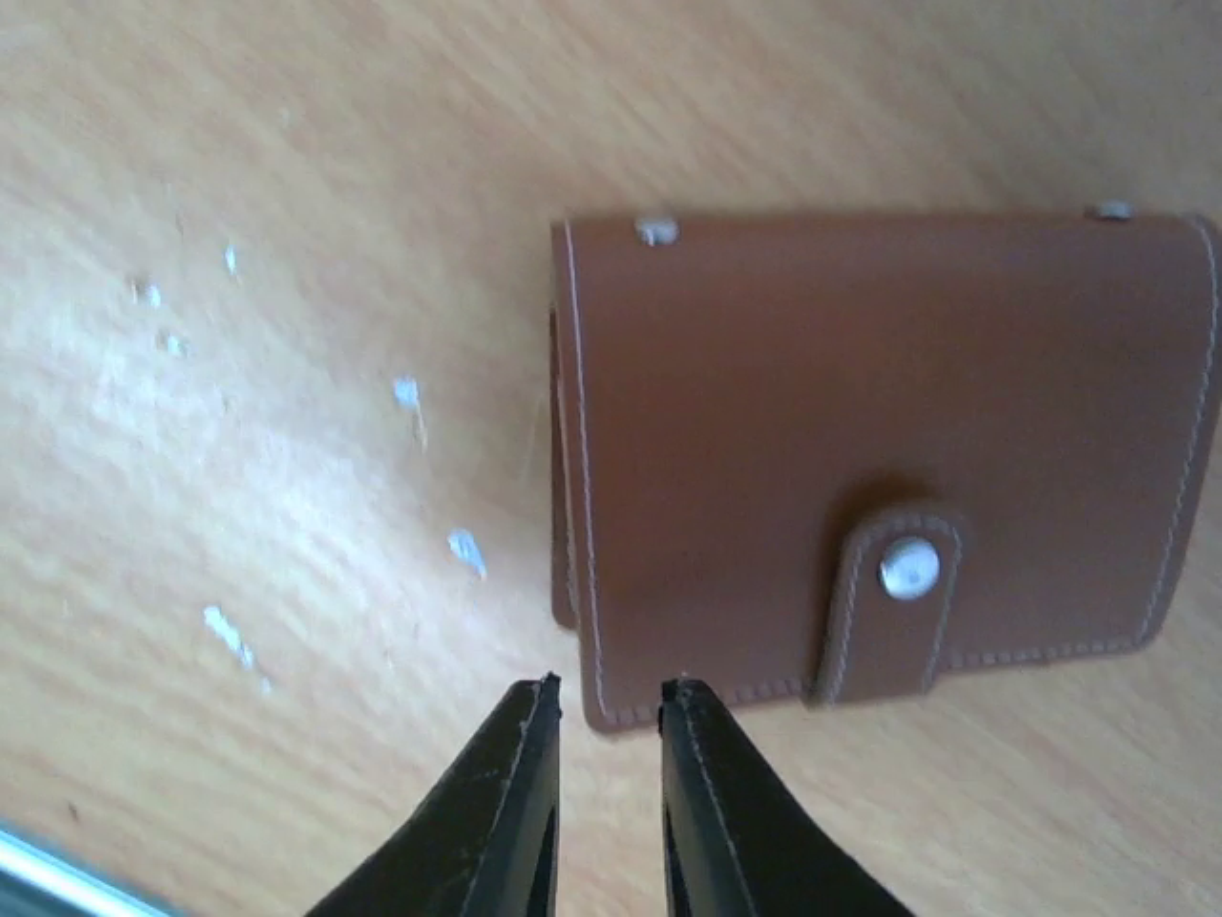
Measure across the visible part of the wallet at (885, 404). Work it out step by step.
Actual size ≈ 7.8 cm
Edge pixels: (882, 216), (892, 695)
Apparent size = sqrt((892 - 882)^2 + (695 - 216)^2) = 479 px
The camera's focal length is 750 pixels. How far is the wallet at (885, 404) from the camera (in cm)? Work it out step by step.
Distance from the camera = focal length * actual size / apparent size = 750 * 7.8 / 479 = 12.2 cm
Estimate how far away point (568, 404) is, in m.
0.11
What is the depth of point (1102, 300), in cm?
11.4
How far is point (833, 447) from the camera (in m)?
0.11
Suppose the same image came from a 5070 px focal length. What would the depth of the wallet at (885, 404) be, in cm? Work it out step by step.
Distance from the camera = focal length * actual size / apparent size = 5070 * 7.8 / 479 = 82.6 cm
